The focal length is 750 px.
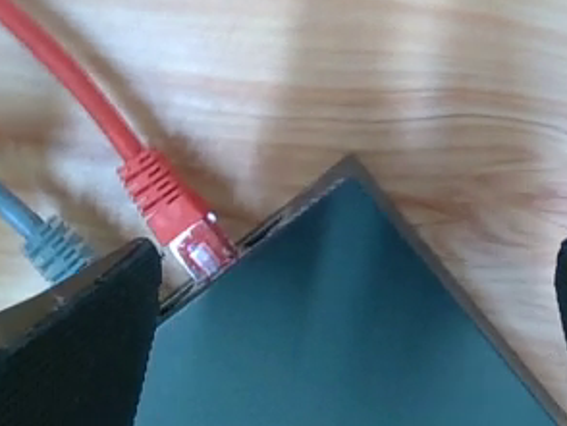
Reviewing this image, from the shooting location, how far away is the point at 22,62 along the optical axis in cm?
19.3

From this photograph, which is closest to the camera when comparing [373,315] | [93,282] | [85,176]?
[93,282]

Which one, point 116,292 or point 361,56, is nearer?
point 116,292

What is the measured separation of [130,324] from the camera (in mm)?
136

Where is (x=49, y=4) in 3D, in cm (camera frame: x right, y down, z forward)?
(-5.8, -5.2, 18.8)

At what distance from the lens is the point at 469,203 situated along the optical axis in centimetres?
19.2

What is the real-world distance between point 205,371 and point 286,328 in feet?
0.073

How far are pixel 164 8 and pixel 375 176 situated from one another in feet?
0.221

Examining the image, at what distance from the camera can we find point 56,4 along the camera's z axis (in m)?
0.188

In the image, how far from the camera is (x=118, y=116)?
18.6 centimetres

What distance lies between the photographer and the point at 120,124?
0.185m

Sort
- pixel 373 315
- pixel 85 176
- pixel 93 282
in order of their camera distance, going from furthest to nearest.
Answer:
pixel 85 176, pixel 373 315, pixel 93 282

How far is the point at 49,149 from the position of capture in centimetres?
19.9

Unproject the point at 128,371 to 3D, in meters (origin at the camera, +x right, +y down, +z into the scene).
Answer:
(-0.027, 0.027, 0.135)

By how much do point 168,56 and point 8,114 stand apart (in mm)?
44

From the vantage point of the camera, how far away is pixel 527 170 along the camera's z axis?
187mm

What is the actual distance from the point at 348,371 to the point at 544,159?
0.239 feet

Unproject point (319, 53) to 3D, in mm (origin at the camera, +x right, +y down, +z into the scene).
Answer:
(9, -40, 185)

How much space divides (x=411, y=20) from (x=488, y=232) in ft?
0.193

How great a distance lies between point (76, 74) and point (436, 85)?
89 millimetres

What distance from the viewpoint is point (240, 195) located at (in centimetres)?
19.7

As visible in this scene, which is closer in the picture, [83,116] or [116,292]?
[116,292]

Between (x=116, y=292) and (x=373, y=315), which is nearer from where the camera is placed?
(x=116, y=292)
